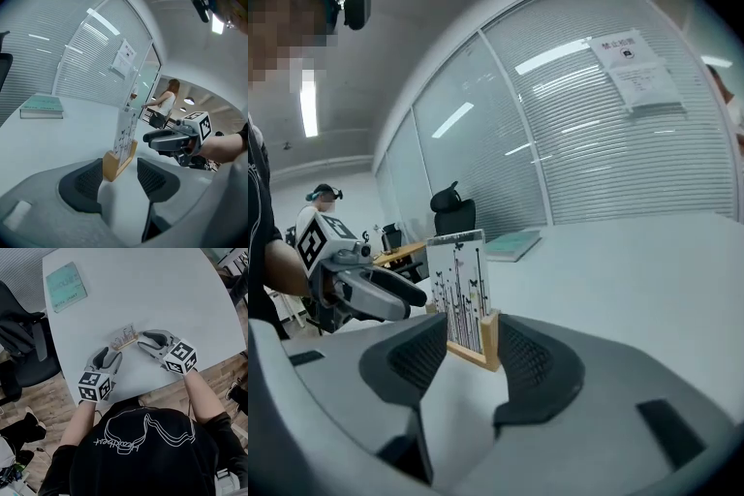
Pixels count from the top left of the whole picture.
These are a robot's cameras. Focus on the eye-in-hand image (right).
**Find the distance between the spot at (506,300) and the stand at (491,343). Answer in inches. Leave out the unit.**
5.4

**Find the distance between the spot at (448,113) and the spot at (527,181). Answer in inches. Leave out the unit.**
37.4

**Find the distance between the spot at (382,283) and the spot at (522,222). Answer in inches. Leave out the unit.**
34.0

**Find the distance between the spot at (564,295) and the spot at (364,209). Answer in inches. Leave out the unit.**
148.1

